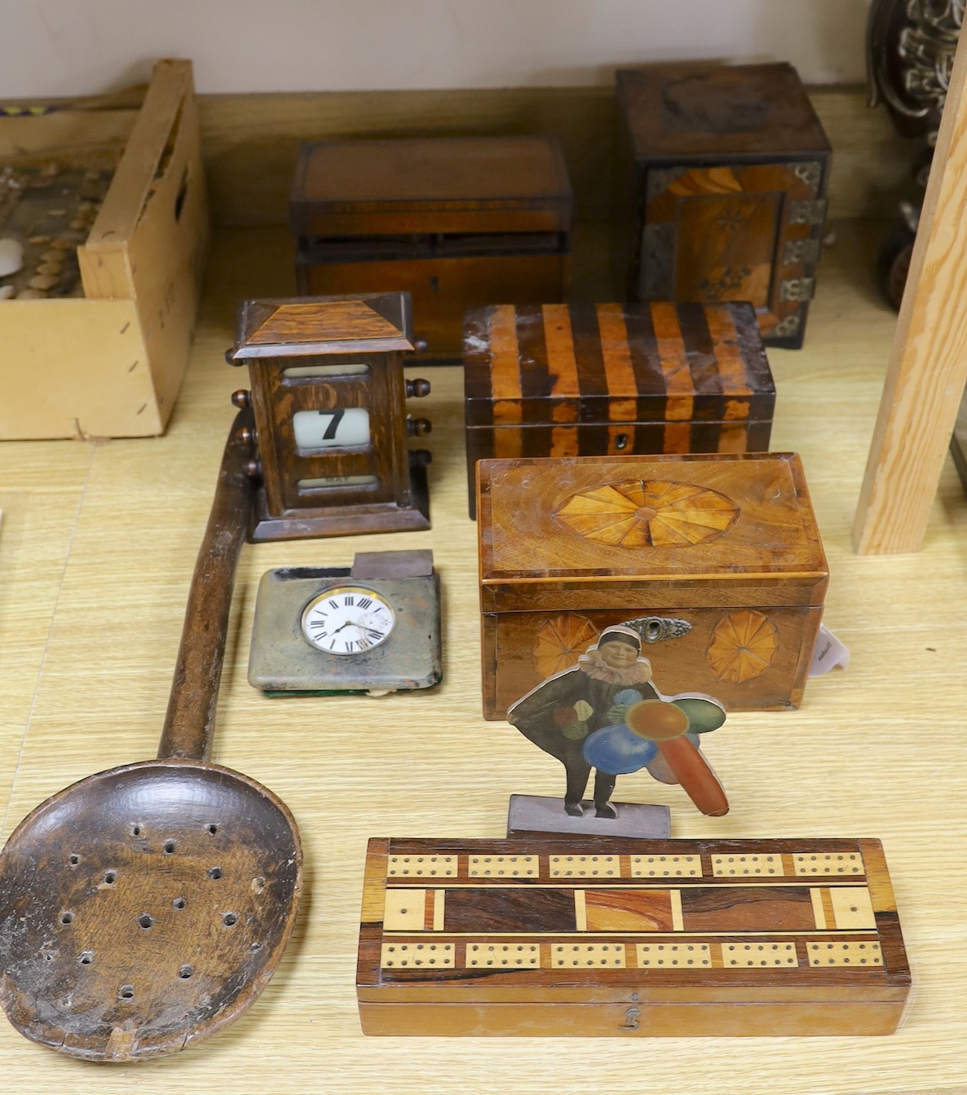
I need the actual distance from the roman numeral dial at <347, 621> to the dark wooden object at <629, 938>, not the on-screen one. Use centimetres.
26.6 centimetres.
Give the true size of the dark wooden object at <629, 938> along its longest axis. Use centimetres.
26.0 centimetres.
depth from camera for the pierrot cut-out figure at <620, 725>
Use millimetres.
994 millimetres.
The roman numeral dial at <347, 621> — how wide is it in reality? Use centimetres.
5.3 centimetres.
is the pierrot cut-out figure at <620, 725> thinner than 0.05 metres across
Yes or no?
No.
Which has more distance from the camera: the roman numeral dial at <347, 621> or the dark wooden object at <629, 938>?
The roman numeral dial.
